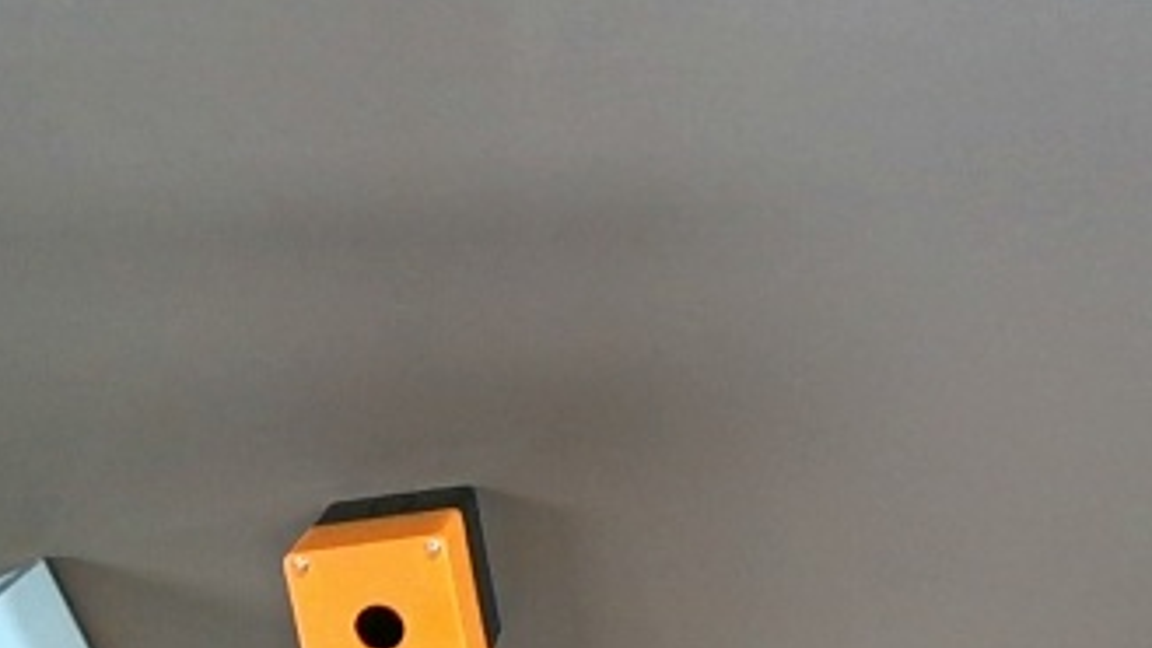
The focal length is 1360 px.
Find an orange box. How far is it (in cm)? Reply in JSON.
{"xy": [390, 583], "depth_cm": 58.0}
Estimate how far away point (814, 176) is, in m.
0.61
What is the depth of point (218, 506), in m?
0.64
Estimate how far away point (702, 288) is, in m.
0.62
